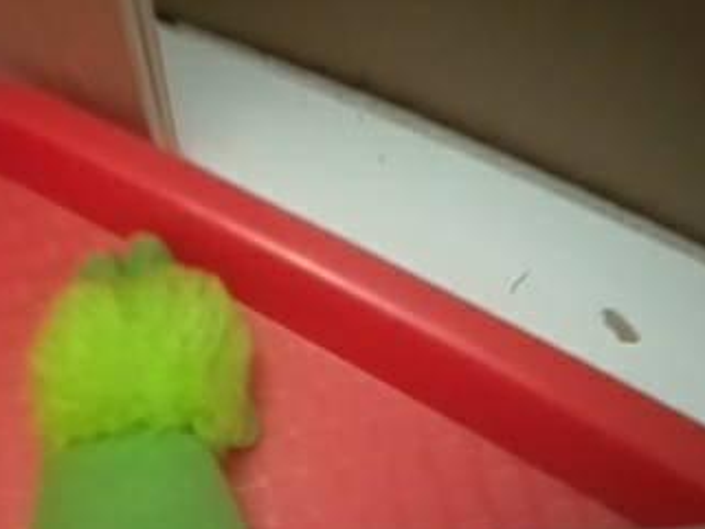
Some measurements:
### Give the depth of the point at x=73, y=422 relative to the camera. (Unit: centimetres) No need to be exact.
11 cm.

### Tell me how far into the scene the point at x=424, y=205 sits, measured from the camera. (Unit: centimetres) No need to be exact.
18 cm.

### Work out how far the point at x=194, y=194 is from the camera's viewpoint. (Unit: centimetres) No need to be exact.
15 cm.

### Depth to the point at x=453, y=286, please. (Unit: centimetres) No need to be exact.
17 cm.

